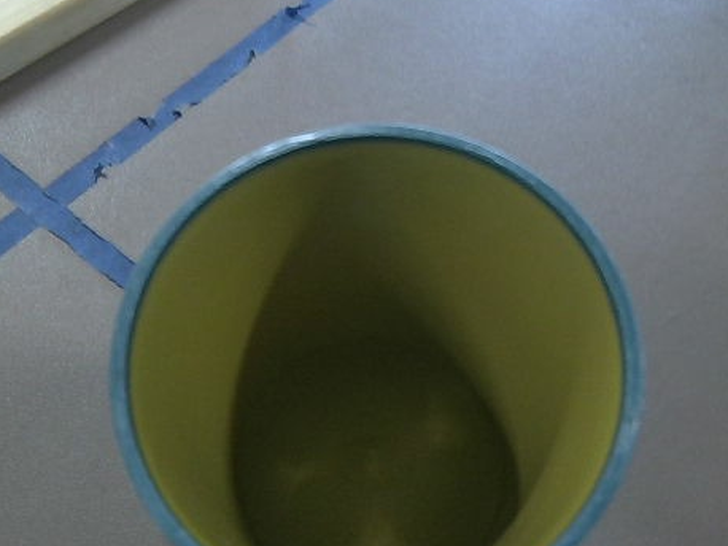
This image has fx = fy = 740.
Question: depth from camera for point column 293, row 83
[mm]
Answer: 278 mm from the camera.

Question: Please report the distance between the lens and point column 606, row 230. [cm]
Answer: Roughly 27.2 cm.

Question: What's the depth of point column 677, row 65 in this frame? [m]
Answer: Roughly 0.325 m from the viewpoint.

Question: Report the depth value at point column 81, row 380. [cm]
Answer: 20.8 cm.

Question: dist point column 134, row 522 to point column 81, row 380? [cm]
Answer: Best guess: 4.4 cm.

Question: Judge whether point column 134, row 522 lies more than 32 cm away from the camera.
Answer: no

